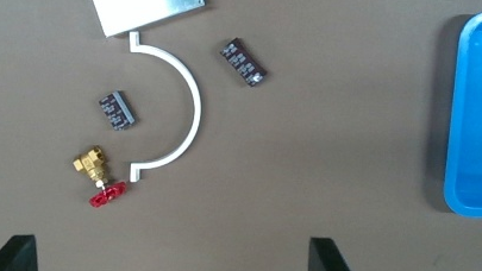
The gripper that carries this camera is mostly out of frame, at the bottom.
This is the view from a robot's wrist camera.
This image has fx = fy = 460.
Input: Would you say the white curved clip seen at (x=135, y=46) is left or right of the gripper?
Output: left
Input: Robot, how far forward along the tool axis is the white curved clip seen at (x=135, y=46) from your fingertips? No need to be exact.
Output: roughly 43 cm
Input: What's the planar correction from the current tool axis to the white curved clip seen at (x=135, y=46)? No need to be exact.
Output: 7 cm left, 8 cm up
